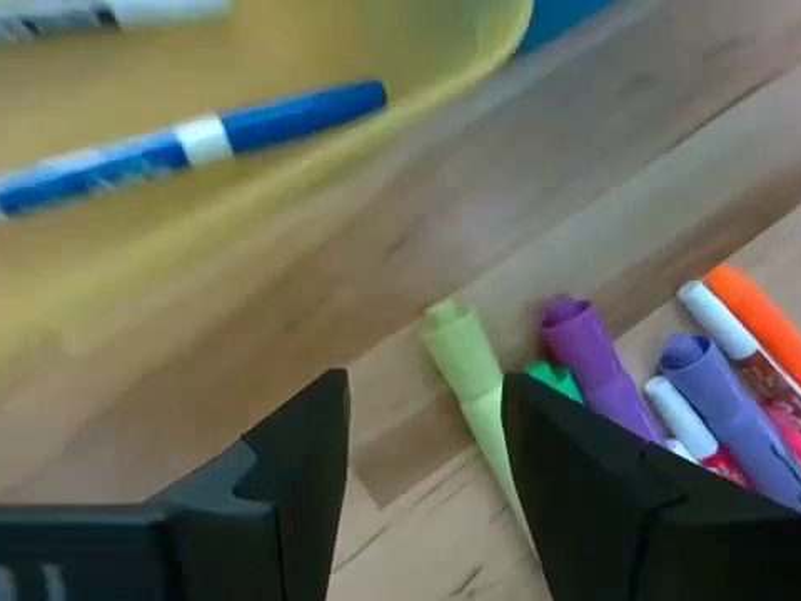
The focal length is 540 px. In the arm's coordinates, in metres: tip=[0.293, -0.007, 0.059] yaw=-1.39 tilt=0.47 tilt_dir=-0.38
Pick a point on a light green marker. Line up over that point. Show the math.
Light green marker: pixel (464, 371)
Where the gripper would land: (382, 382)
Error right in the image ≈ 0.018 m
Error up in the image ≈ 0.004 m
Image right, in the arm's axes = (cos(yaw), sin(yaw)) = (cos(-1.39), sin(-1.39)) = (0.180, -0.984)
Image up, in the arm's axes = (-sin(yaw), cos(yaw)) = (0.984, 0.180)
Move = error right · image right + error up · image up = 0.018 · (0.180, -0.984) + 0.004 · (0.984, 0.180) = (0.007, -0.017) m
Target = tip + move = (0.293, -0.007) + (0.007, -0.017) = (0.300, -0.024) m
Length of the move = √(0.007² + (-0.017)²) = 0.018 m
Lined up before moving (within 0.02 m)? 0.018 < 0.02, so yes
